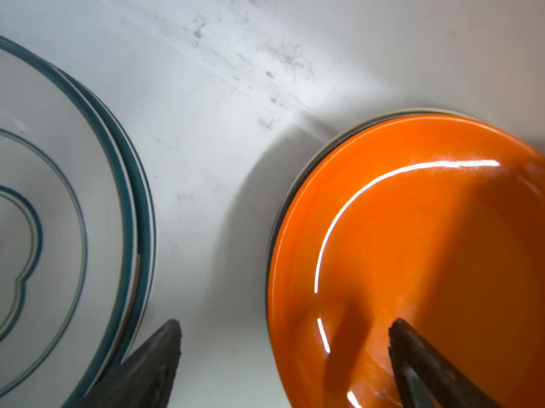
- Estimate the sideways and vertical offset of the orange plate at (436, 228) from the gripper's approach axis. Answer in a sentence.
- Go 7.9 centimeters right and 2.2 centimeters up.
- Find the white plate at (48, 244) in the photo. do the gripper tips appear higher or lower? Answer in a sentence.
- The gripper tips are lower in the photo.
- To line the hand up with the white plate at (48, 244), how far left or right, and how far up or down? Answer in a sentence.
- That's 10.5 centimeters left and 2.4 centimeters up.
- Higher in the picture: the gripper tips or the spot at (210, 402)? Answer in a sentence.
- The gripper tips are higher in the picture.
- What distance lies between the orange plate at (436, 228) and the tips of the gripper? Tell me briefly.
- Something like 9.0 centimeters.
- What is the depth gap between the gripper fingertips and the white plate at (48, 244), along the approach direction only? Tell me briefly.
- 2.4 centimeters or so.
